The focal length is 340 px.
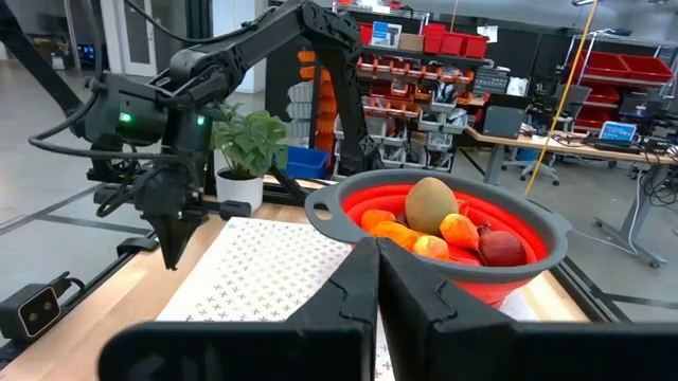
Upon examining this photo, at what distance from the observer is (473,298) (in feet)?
0.21

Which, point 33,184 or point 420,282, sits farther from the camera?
point 33,184

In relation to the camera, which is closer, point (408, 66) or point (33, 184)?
point (408, 66)

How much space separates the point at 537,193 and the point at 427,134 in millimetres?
1984

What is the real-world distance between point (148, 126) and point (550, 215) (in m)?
0.43

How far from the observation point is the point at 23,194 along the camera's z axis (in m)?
2.47

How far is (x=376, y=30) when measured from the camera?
2195 mm

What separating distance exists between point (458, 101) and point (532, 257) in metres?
2.22

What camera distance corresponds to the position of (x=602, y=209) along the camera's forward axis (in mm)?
3351

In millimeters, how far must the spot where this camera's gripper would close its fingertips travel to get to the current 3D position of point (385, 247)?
14

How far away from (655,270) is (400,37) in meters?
2.44

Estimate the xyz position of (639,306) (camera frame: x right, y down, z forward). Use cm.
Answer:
(176.5, 67.2, 198.6)

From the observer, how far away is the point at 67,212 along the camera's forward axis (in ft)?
7.54

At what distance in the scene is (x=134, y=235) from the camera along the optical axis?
2.12 meters

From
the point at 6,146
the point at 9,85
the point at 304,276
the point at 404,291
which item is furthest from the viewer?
the point at 9,85

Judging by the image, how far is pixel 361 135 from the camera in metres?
0.69

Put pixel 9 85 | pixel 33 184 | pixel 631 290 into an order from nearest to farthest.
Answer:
pixel 631 290 → pixel 33 184 → pixel 9 85

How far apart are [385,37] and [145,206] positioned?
2148 mm

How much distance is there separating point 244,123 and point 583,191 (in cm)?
434.5

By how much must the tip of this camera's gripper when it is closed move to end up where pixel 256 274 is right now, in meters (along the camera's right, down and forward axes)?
(-0.092, 0.061, 0.222)

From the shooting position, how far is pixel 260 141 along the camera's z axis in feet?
1.99

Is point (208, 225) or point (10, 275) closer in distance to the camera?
point (208, 225)

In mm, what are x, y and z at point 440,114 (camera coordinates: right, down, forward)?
(665, -522, 2270)

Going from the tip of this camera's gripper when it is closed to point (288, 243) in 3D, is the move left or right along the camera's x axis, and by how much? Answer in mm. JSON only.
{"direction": "left", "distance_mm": 70}

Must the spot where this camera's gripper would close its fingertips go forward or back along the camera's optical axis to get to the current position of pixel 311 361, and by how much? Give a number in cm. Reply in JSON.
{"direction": "back", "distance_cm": 7.5}

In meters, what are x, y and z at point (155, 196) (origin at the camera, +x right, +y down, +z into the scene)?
(-0.211, 0.004, 0.385)

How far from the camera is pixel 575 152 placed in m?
2.19
